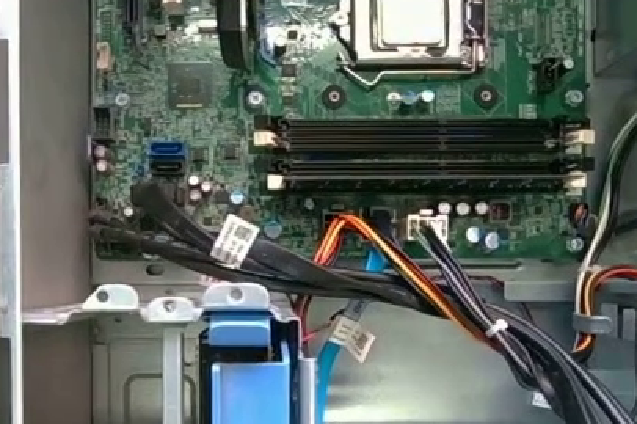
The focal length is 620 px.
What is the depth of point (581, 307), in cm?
29.2
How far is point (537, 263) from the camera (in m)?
0.317
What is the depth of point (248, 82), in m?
0.309
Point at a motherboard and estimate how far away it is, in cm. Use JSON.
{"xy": [306, 62], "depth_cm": 30.9}
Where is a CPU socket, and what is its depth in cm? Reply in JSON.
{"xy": [404, 22], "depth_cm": 30.3}
